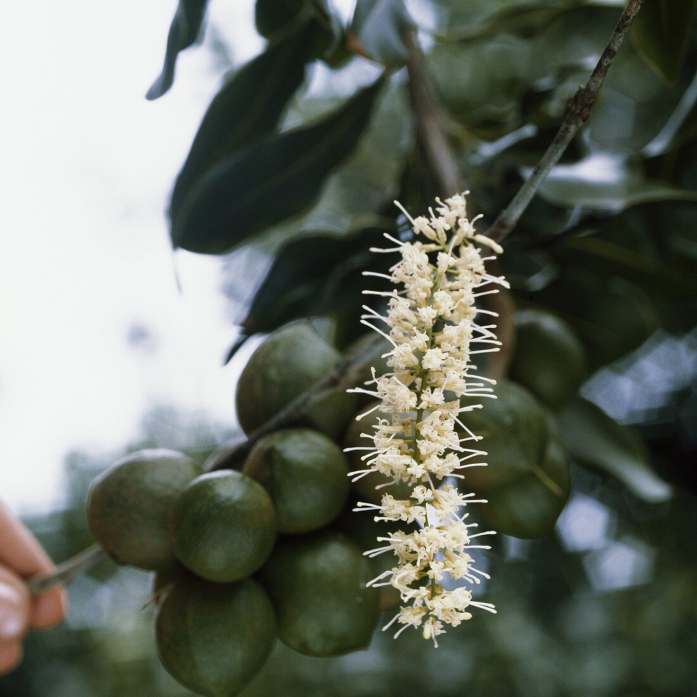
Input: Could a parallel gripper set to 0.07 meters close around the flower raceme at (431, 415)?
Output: Yes.
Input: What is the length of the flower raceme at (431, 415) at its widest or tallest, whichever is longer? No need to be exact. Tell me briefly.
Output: Maybe 0.12 meters.
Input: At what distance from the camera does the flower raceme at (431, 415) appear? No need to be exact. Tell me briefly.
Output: About 0.32 meters.
